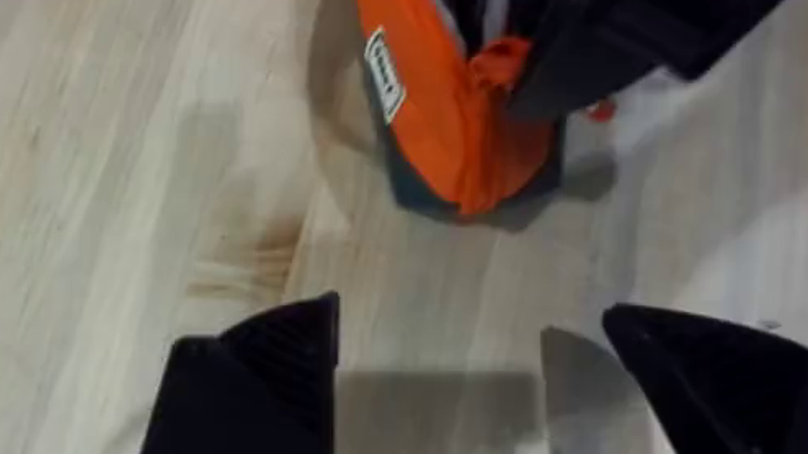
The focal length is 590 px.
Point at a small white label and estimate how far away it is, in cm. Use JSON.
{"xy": [379, 54], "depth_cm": 26.0}
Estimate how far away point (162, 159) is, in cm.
30.4
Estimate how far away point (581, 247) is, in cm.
28.6
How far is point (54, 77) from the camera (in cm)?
31.7
